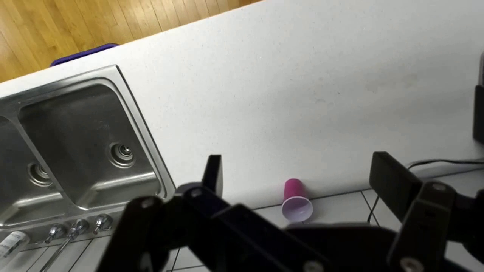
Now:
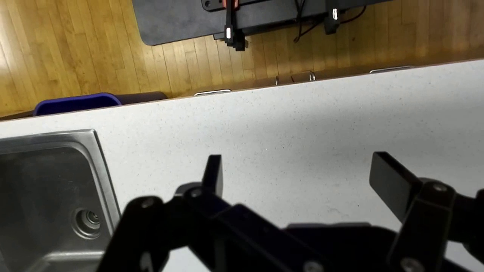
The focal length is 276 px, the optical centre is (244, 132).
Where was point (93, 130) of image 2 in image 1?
[115, 65]
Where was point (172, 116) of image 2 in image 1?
[180, 41]
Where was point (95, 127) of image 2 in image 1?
[116, 63]
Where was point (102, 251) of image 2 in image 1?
[138, 175]
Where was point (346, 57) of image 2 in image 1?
out of view
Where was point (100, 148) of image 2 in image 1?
[124, 80]
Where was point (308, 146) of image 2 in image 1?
[294, 50]
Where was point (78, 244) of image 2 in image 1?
[117, 173]
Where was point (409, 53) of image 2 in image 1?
out of view
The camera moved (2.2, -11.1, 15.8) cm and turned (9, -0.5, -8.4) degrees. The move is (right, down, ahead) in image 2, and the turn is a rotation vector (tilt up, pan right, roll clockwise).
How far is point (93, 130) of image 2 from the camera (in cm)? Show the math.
Same point in image 1: (115, 65)
Lens distortion: small
Without the rotation = (115, 65) rotated by (-9, 0.5, 8.4) degrees = (129, 92)
Parallax in y = 92 − 130 = -38 px
Pixels from centre = 92 − 132 = -40 px
Depth = (focal length × move down − pixels from centre × move ahead) ÷ parallax = (276 × (-11.1) − (-40) × 15.8) ÷ (-38) = (-3063.6 − (-632)) ÷ (-38) = -2431.6 ÷ (-38) = 64.0 cm
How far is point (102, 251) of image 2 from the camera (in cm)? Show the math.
Same point in image 1: (138, 175)
Lens distortion: small
Without the rotation = (138, 175) rotated by (-9, 0.5, 8.4) degrees = (129, 204)
Parallax in y = 204 − 251 = -47 px
Pixels from centre = 204 − 132 = 72 px
Depth = (focal length × move down − pixels from centre × move ahead) ÷ parallax = (276 × (-11.1) − 72 × 15.8) ÷ (-47) = (-3063.6 − 1137.6) ÷ (-47) = -4201.2 ÷ (-47) = 89.4 cm
